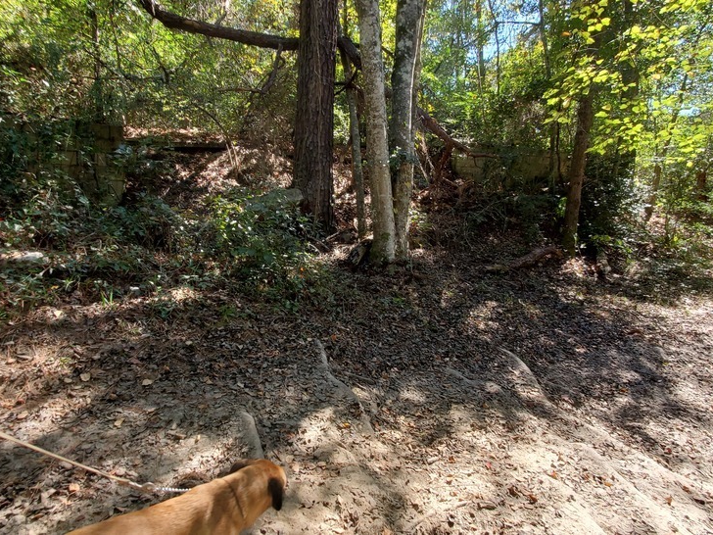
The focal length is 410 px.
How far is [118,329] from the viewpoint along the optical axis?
3535 millimetres

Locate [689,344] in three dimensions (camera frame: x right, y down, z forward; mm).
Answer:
(4603, 1067, 5908)

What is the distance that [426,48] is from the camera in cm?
1258

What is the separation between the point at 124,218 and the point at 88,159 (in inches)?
50.9

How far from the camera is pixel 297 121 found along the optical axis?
696 cm

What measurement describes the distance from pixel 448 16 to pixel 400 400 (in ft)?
47.2

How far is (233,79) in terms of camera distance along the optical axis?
7.77 m

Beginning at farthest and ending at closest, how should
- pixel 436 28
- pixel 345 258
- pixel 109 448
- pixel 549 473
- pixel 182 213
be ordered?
pixel 436 28 > pixel 345 258 > pixel 182 213 > pixel 549 473 > pixel 109 448

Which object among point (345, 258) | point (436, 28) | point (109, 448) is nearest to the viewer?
point (109, 448)

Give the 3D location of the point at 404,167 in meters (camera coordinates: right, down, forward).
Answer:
(0.72, -1.52, 6.32)

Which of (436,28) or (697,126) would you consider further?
(436,28)

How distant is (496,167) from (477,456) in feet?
27.0

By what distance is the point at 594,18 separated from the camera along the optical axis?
25.6 ft

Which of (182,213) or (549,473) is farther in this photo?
(182,213)

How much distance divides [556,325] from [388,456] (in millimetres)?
4314

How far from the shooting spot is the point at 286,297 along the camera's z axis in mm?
4905

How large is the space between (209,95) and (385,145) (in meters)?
3.17

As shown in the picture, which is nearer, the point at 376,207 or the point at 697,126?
the point at 376,207

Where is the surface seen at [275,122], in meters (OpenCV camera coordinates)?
(-1.61, -2.84, 8.09)

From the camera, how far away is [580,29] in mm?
7788

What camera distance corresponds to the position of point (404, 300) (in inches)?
231

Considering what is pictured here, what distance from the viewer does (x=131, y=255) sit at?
4.37 m

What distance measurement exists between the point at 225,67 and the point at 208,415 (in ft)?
23.2
